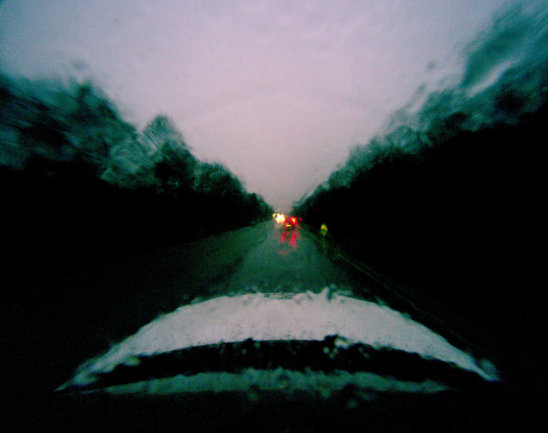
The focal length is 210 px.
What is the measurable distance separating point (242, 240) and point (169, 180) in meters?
13.7

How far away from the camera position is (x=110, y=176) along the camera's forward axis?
489 inches

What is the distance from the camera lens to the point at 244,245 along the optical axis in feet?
34.6

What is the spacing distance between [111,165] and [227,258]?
11.7 metres

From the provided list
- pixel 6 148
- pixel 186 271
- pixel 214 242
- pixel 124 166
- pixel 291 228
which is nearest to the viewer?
pixel 186 271

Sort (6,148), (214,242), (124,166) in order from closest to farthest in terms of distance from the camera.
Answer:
(6,148) → (214,242) → (124,166)

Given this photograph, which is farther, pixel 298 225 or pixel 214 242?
pixel 298 225

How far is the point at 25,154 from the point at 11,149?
25.7 inches

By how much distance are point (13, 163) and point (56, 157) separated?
1.54 m

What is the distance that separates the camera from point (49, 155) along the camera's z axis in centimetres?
900

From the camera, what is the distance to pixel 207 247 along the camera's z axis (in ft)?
32.5

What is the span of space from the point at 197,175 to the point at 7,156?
63.4 feet

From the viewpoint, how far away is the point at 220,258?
24.7 feet

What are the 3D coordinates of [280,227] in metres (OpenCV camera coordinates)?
(0.26, 1.37, 22.93)

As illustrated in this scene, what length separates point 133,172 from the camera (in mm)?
15359

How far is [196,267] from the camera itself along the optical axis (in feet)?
20.6

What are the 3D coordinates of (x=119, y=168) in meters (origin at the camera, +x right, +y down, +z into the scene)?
(-9.96, -2.88, 12.90)

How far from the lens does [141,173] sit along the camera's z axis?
15462mm

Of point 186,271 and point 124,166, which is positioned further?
point 124,166

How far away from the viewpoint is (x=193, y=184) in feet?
82.5

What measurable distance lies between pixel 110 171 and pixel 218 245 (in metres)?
9.38

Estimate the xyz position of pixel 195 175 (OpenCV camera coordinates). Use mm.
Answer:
(-10562, -4995, 26121)
